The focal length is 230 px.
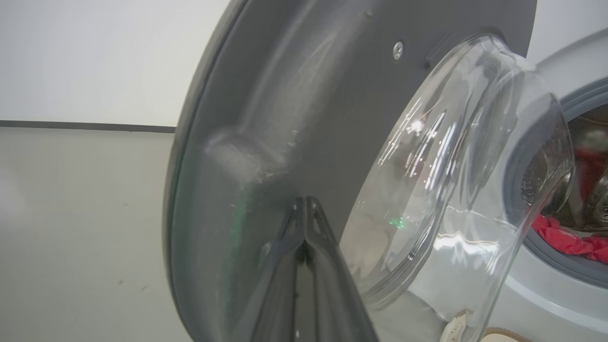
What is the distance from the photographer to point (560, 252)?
370 mm

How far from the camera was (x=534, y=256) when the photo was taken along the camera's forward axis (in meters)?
0.389

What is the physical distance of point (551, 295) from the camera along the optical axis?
38.2cm

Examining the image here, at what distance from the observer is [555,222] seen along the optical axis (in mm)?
389

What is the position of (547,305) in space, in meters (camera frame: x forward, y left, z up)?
(0.382, -0.437, -0.251)

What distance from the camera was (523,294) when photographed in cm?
40.3

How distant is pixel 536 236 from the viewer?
382 millimetres

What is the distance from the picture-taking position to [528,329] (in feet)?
1.343

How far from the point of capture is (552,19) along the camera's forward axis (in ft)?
0.913

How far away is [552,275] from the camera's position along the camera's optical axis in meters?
0.376
